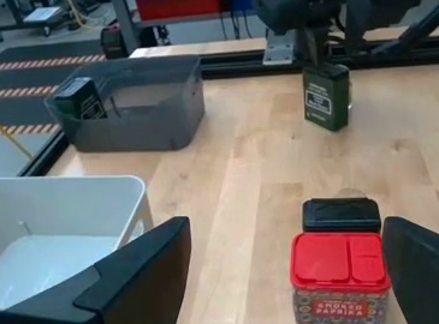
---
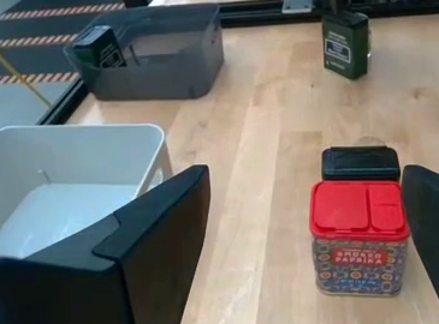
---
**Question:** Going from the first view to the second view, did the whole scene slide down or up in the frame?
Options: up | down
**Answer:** up

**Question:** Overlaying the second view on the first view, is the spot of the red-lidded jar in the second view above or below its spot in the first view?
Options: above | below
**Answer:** above

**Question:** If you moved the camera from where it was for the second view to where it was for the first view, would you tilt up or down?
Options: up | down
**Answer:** up

